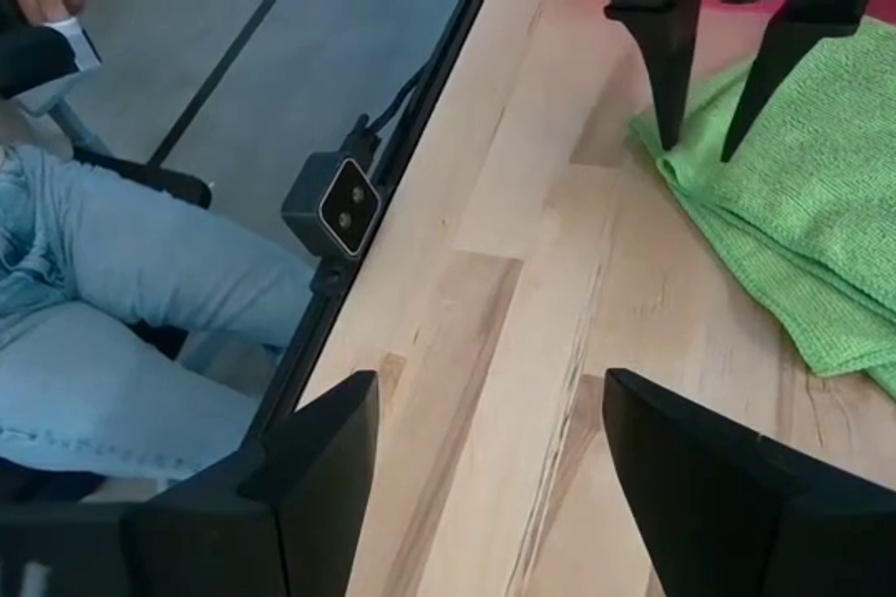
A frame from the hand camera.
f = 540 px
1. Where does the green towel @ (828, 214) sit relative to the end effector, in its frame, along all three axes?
right: 16.3 centimetres; up: 0.6 centimetres; forward: 14.8 centimetres
